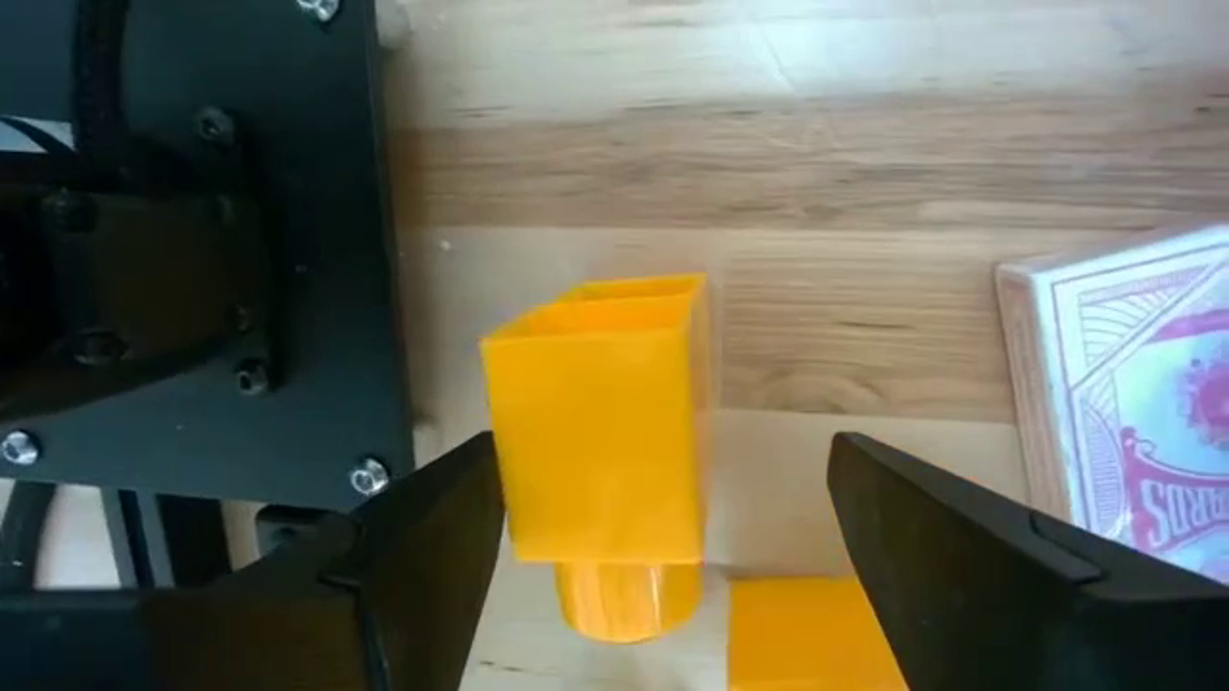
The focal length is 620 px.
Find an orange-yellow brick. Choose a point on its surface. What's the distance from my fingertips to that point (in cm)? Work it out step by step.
Where the fingertips would meet: at (676, 459), depth ≈ 11.0 cm
Orange-yellow brick: at (598, 432), depth ≈ 9.2 cm
Forward = object depth − fingertip depth = 9.2 − 11.0 = -1.8 cm
Right of the fingertips ≈ -1.3 cm
Down from the fingertips ≈ -0.7 cm
Distance = √(forward² + right² + down²) = √((-1.8)² + (-1.3)² + (-0.7)²) = 2.3 cm
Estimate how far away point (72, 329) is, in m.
0.10
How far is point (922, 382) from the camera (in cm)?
14.2
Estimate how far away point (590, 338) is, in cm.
8.9
